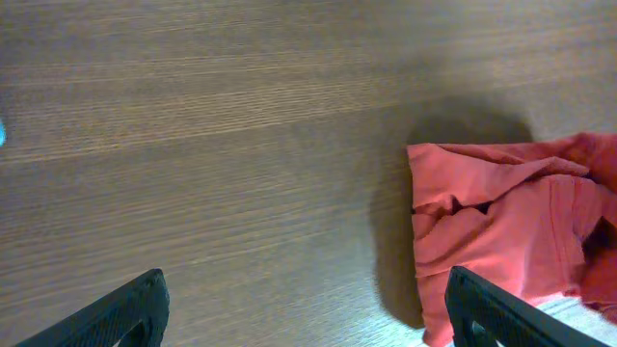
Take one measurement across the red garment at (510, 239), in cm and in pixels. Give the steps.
Real span ~ 15.1 cm
Endpoints: (413, 246), (589, 234)
Span in the image = sqrt((589 - 413)**2 + (246 - 234)**2) = 176 px
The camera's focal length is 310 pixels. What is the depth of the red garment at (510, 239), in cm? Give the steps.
Distance from the camera = focal length * real span / span in the image = 310 * 15.1 / 176 = 26.6 cm
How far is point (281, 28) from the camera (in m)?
0.28
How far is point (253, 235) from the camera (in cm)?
26.6
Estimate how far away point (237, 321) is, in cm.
26.0
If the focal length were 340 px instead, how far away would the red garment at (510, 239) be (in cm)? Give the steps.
Distance from the camera = focal length * real span / span in the image = 340 * 15.1 / 176 = 29.2 cm
